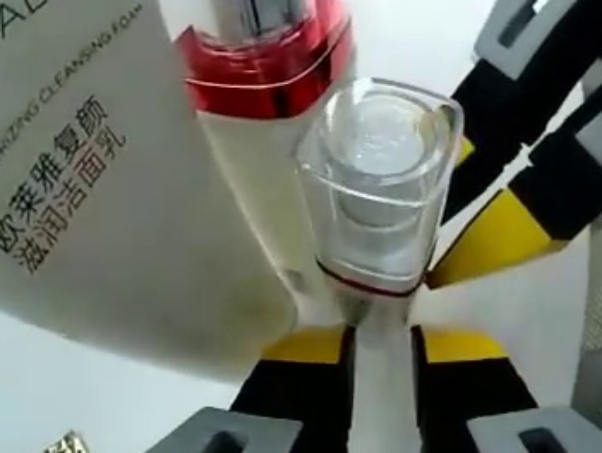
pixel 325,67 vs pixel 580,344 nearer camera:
pixel 325,67
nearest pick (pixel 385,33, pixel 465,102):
pixel 465,102
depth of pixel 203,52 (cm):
6.4
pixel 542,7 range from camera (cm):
7.3
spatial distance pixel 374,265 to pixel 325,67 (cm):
4.3
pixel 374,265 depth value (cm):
7.7
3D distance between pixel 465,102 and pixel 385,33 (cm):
22.5
